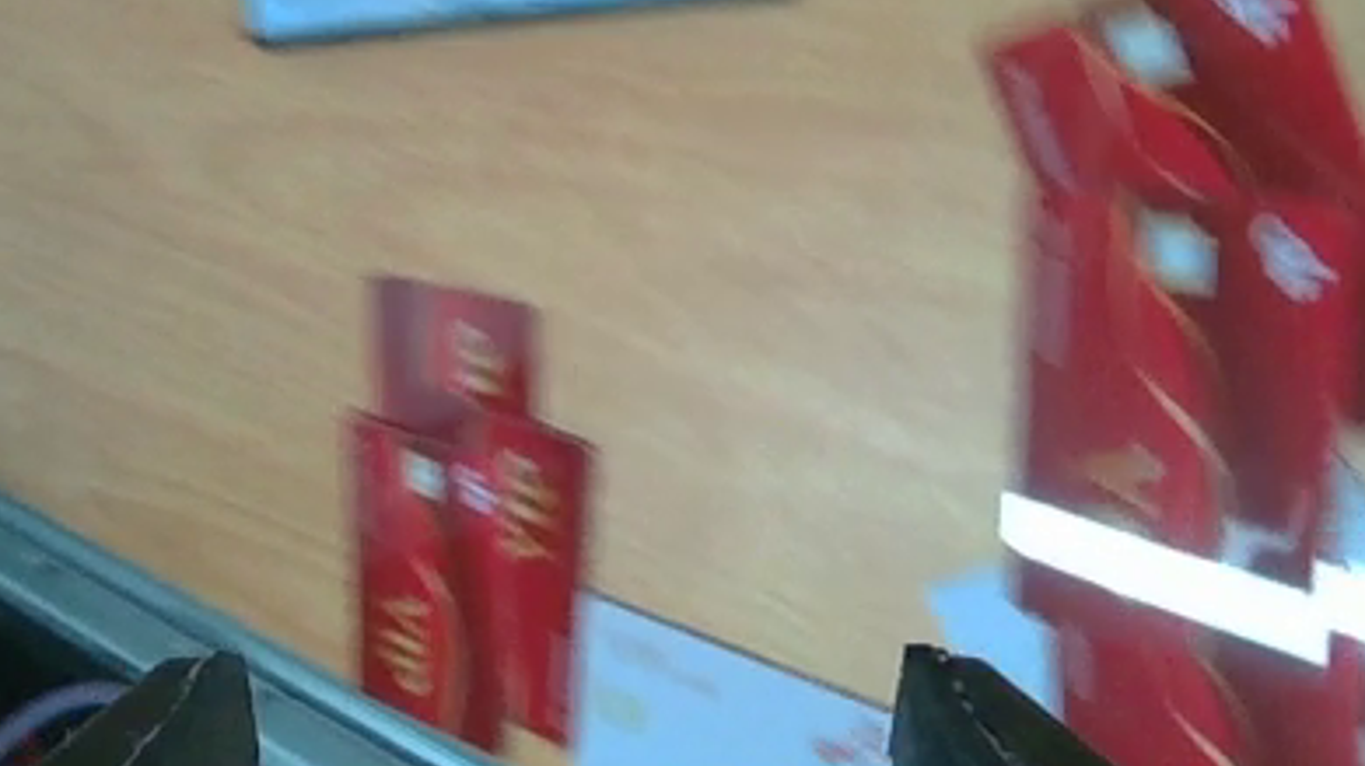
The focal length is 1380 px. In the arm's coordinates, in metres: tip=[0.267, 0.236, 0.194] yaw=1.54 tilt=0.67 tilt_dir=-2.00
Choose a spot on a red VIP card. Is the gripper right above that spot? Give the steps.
Red VIP card: pixel (516, 470)
Where the gripper would land: (1196, 265)
Error right in the image ≈ -0.151 m
Error up in the image ≈ -0.073 m
Image right, in the arm's axes = (cos(yaw), sin(yaw)) = (cos(1.54), sin(1.54)) = (0.031, 1.000)
Image up, in the arm's axes = (-sin(yaw), cos(yaw)) = (-1.000, 0.031)
Move = error right × image right + error up × image up = -0.151 × (0.031, 1.000) + (-0.073) × (-1.000, 0.031) = (0.068, -0.153) m
Goal = tip + move = (0.267, 0.236) + (0.068, -0.153) = (0.335, 0.083) m
Length of the move = √(0.068² + (-0.153)²) = 0.167 m
Lined up (within 0.02 m)? 0.167 ≥ 0.02, so no
